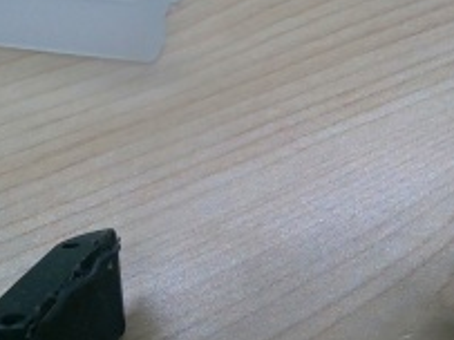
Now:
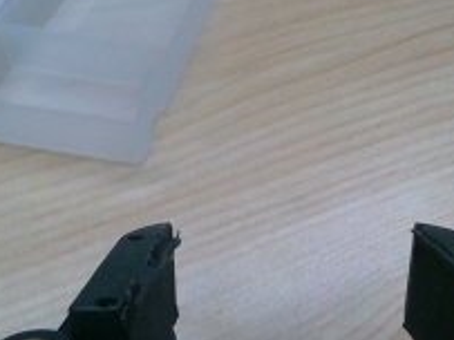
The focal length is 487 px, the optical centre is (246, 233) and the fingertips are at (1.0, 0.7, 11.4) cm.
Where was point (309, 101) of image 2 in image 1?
out of view
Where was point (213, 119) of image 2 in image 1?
[236, 9]
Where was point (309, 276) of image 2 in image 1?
[364, 181]
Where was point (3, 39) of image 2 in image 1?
out of view
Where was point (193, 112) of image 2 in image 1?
[212, 3]
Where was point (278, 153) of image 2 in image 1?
[316, 44]
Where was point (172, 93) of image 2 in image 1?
out of view
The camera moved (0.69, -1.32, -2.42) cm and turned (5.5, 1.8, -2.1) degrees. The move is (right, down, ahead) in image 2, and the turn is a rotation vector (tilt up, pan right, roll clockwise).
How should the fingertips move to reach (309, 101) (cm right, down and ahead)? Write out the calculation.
In image 1: out of view, so can't triangulate
Depth by eye ≈ 19.4 cm
Right of the camera = (x - centre x) × depth / focal length = (309 - 246) × 19.4 / 487 = 2.5 cm
Down from the camera = (y - centre y) × depth / focal length = (101 - 233) × 19.4 / 487 = -5.3 cm
Offset = (right, down, depth) - fingertips = (2.5, -5.3, 19.4) - (1.0, 0.7, 11.4) = (1.5, -6.0, 8.0) cm
If I closed now, would that point be between the fingertips? no
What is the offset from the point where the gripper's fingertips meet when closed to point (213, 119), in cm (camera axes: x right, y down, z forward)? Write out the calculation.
In image 1: (236, 9)
Lens distortion: small
With the camera's turn undone = (236, 9) rotated by (-5.5, -1.8, 2.1) degrees = (228, 63)
Parallax in y = 63 - 119 = -56 px
Pixels from centre = 63 - 233 = -170 px
Depth = (focal length × move down - pixels from centre × move ahead) / parallax = (487 × (-1.32) - (-170) × (-2.42)) / (-56) = (-642.84 - 411.4) / (-56) = -1054.24 / (-56) = 18.8 cm
Right of the camera = (x - centre x) × depth / focal length = (213 - 246) × 18.8 / 487 = -1.3 cm
Down from the camera = (y - centre y) × depth / focal length = (119 - 233) × 18.8 / 487 = -4.4 cm
Offset = (right, down, depth) - fingertips = (-1.3, -4.4, 18.8) - (1.0, 0.7, 11.4) = (-2.3, -5.1, 7.4) cm
If I closed now, would that point be between the fingertips? no
